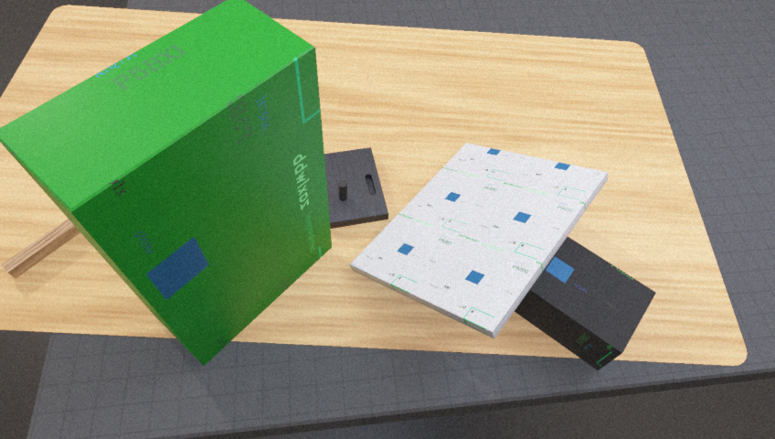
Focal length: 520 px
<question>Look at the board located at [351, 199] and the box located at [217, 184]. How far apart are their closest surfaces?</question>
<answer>Approximately 1 cm</answer>
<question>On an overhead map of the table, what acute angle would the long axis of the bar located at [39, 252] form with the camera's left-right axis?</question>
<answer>Approximately 50 degrees</answer>
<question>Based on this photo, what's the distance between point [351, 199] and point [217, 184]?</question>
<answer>Approximately 18 cm</answer>
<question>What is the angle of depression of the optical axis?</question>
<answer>Approximately 58 degrees</answer>
